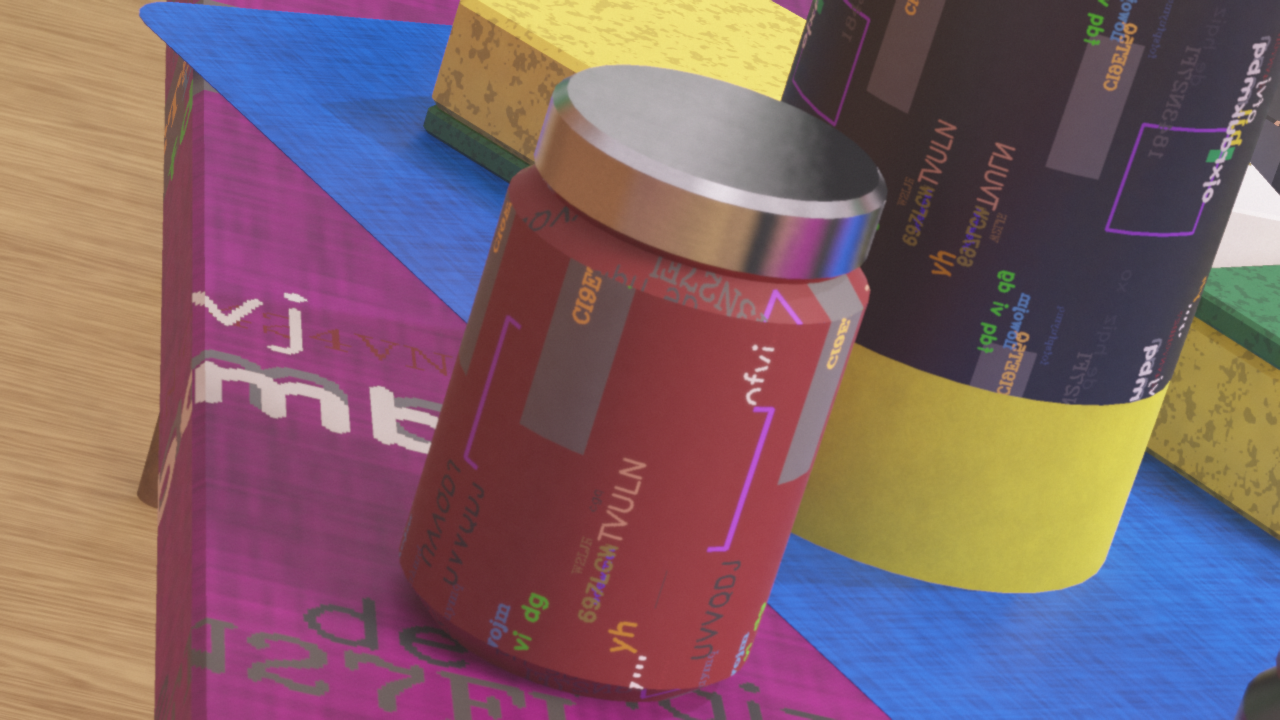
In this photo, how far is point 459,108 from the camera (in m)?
1.042

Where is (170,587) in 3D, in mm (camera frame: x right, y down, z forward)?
(-83, 40, 845)

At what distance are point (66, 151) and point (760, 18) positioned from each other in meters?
2.104

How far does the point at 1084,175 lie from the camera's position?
34.31 inches

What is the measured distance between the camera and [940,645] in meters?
0.875

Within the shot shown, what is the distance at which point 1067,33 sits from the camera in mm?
861

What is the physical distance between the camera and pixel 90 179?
311.7 cm

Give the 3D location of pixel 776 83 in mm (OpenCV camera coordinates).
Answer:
(30, -60, 1046)

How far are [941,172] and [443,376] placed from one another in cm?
11.2

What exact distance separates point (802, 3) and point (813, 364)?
1.445ft

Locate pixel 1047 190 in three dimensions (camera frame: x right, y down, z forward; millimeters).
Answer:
(74, -31, 872)

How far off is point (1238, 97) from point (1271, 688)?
0.225 metres

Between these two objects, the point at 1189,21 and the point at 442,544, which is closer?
the point at 442,544

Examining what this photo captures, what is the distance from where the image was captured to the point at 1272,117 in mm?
1153

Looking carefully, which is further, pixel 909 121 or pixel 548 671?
pixel 909 121

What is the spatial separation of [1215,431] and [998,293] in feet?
0.389

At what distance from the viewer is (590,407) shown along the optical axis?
2.586 ft

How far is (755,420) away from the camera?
792 millimetres

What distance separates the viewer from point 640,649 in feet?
2.638

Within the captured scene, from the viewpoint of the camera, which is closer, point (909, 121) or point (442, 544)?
point (442, 544)

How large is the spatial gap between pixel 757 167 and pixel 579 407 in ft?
0.161
